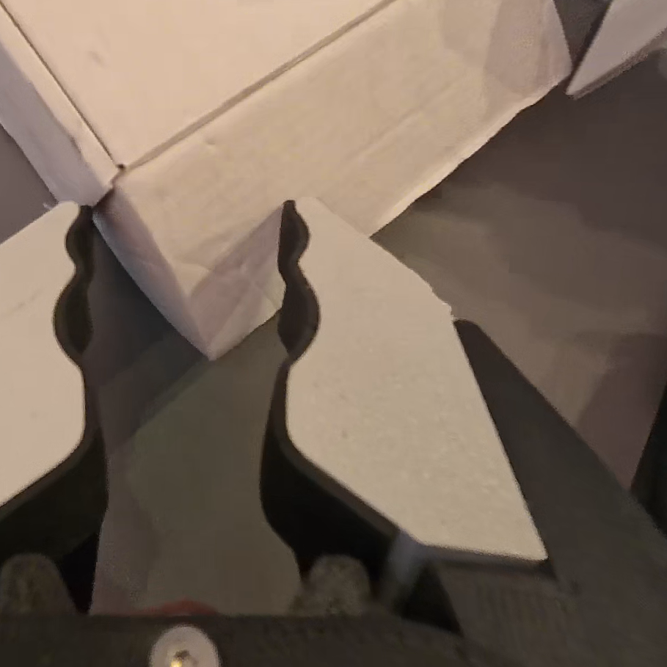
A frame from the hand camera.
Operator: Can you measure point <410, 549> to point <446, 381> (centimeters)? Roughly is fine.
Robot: The segment joining point <410, 549> and point <446, 381> has a length of 3 cm.
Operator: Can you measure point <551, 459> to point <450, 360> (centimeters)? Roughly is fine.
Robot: The segment joining point <551, 459> and point <450, 360> has a length of 2 cm.
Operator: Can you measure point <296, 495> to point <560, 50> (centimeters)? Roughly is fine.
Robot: The segment joining point <296, 495> and point <560, 50> has a length of 18 cm.
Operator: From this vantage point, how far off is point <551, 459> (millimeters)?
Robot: The distance from the camera to point <551, 459> is 81 mm.
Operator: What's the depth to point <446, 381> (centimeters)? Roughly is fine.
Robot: Point <446, 381> lies at roughly 9 cm from the camera.
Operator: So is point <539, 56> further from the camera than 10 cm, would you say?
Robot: Yes
